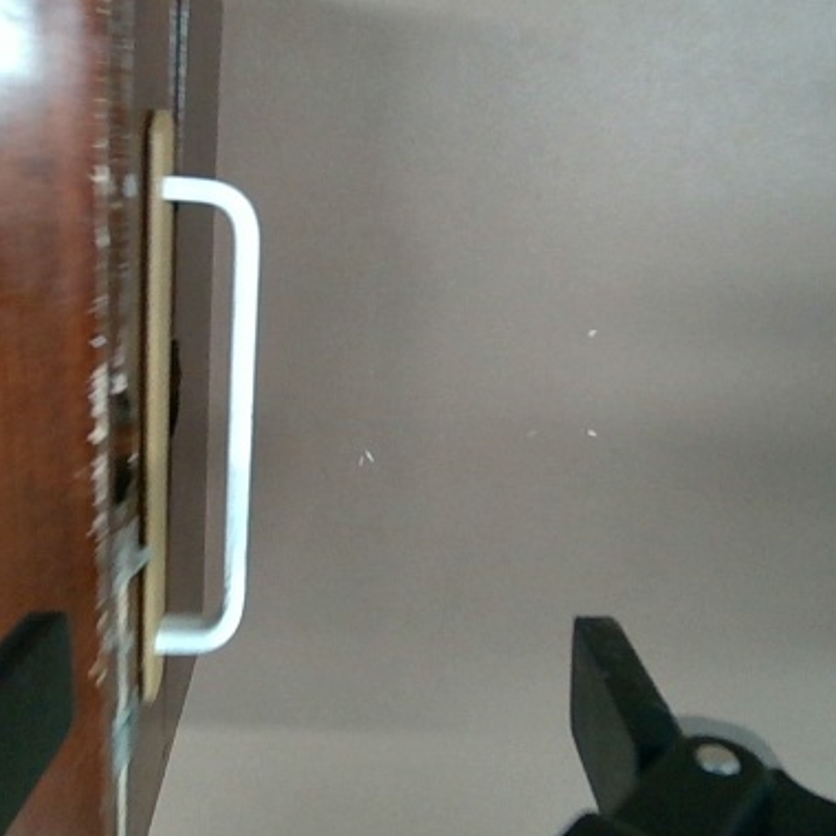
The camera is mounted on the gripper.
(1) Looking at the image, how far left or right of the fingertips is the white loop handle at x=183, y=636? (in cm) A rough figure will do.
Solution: 6 cm left
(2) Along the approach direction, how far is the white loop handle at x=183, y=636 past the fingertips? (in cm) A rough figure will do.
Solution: about 13 cm
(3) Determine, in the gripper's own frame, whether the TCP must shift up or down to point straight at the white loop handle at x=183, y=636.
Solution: down
